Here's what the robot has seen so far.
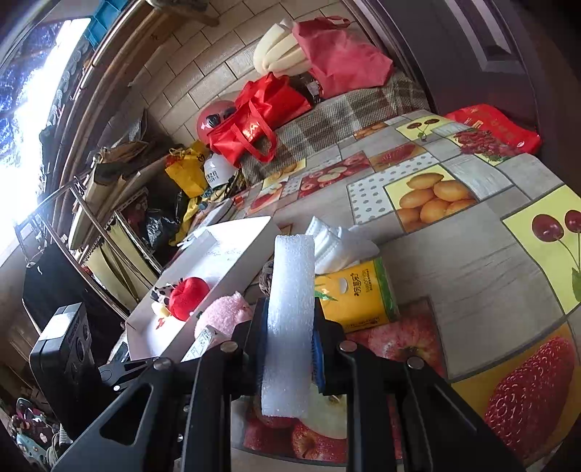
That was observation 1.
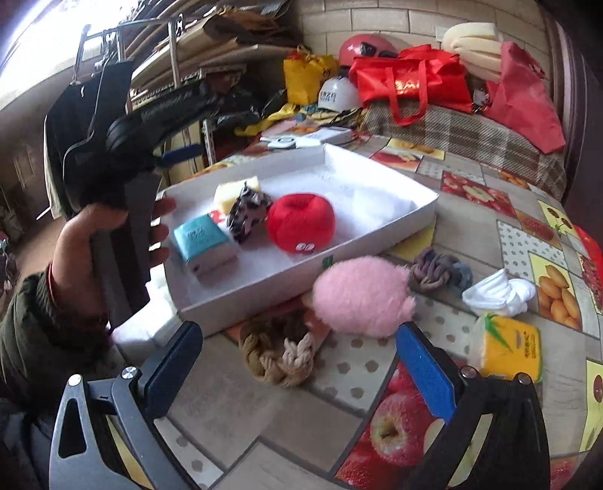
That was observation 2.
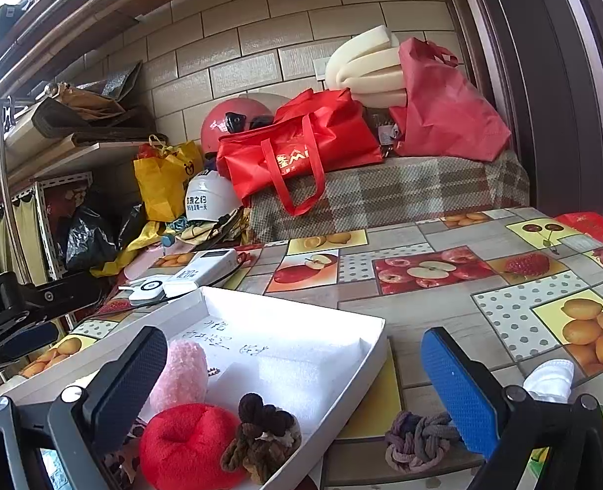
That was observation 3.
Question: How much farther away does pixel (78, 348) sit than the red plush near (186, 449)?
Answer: The gap is 185mm.

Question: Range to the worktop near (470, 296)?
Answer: Somewhere near 303mm.

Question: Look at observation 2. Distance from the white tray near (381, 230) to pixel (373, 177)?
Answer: 159mm

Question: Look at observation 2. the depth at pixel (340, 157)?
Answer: Approximately 368mm.

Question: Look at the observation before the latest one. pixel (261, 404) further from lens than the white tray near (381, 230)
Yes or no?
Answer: no

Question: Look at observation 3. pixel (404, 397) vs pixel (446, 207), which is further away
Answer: Pixel (446, 207), by depth.

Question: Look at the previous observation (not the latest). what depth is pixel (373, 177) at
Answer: About 320mm.

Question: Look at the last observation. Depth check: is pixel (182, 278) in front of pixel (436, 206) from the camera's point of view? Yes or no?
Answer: yes

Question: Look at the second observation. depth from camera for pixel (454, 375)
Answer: The depth is 62mm.

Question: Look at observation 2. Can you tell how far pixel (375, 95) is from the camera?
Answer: Its depth is about 574mm.

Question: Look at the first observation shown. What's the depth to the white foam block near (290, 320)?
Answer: Looks like 85mm.

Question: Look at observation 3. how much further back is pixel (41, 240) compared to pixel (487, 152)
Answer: 198mm.

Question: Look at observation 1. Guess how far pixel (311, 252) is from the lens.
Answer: I'd say 100mm.

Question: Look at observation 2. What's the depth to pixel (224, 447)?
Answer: That's 107mm.

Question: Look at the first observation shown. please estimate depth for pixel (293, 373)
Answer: About 76mm from the camera.

